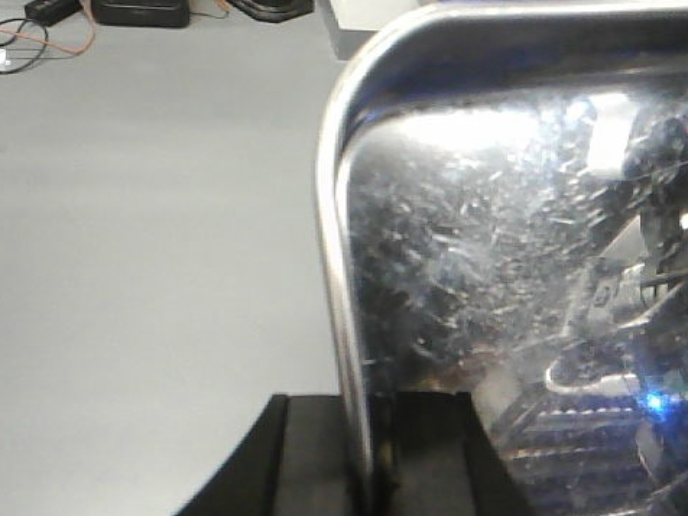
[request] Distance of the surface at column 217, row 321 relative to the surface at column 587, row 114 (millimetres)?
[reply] 1367
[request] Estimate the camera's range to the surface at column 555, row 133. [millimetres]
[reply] 169
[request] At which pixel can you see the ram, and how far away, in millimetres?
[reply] Not in the image
